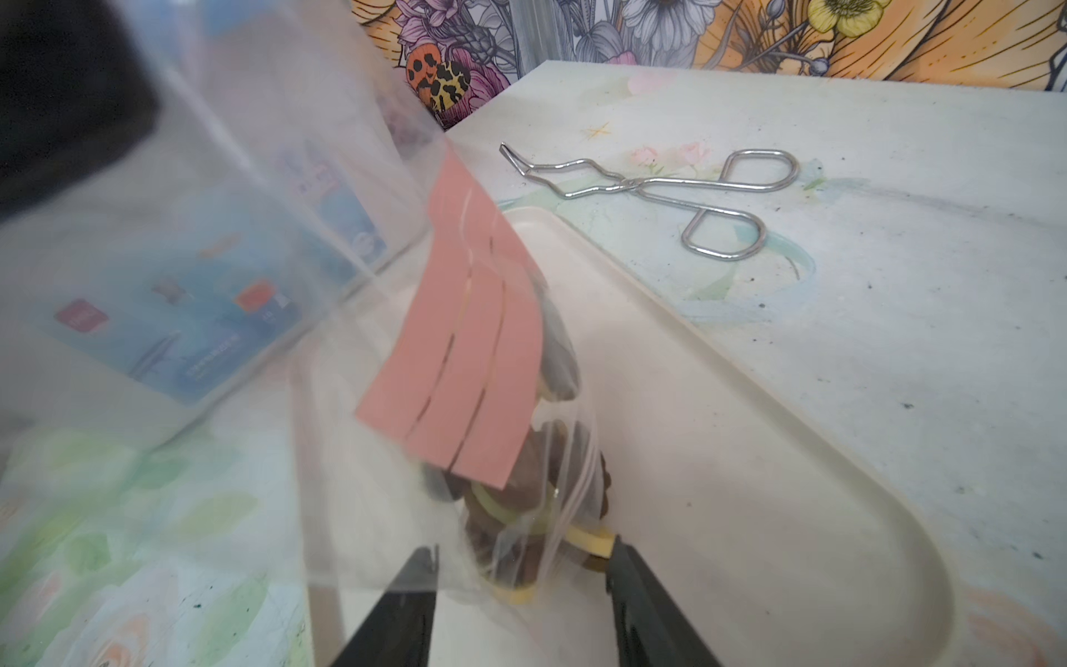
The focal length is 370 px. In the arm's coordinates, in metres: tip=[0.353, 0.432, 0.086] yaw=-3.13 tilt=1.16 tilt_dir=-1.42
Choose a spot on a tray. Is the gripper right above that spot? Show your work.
Tray: at (802, 568)
Spot straight below the gripper: (575, 601)
Offset right in the image ≈ 0.083 m
Offset up in the image ≈ 0.007 m
Image right, in the arm's axes = (cos(yaw), sin(yaw)) = (cos(-3.13), sin(-3.13)) = (-1.000, -0.012)
Image up, in the arm's axes = (-sin(yaw), cos(yaw)) = (0.012, -1.000)
Move = offset right · image right + offset up · image up = 0.083 · (-1.000, -0.012) + 0.007 · (0.012, -1.000) = (-0.083, -0.008) m
Goal = tip + move = (0.353, 0.432) + (-0.083, -0.008) = (0.270, 0.424) m
Distance to move = √((-0.083)² + (-0.008)²) = 0.083 m
Lined up (within 0.02 m)? 0.083 ≥ 0.02, so no
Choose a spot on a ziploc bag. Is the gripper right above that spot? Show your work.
Ziploc bag: at (213, 253)
Spot straight below the gripper: (575, 601)
Offset right in the image ≈ -0.195 m
Offset up in the image ≈ 0.161 m
Image right, in the arm's axes = (cos(yaw), sin(yaw)) = (cos(-3.13), sin(-3.13)) = (-1.000, -0.012)
Image up, in the arm's axes = (-sin(yaw), cos(yaw)) = (0.012, -1.000)
Move = offset right · image right + offset up · image up = -0.195 · (-1.000, -0.012) + 0.161 · (0.012, -1.000) = (0.197, -0.159) m
Goal = tip + move = (0.353, 0.432) + (0.197, -0.159) = (0.550, 0.273) m
Distance to move = √(0.197² + (-0.159)²) = 0.253 m
Lined up (within 0.02 m)? 0.253 ≥ 0.02, so no
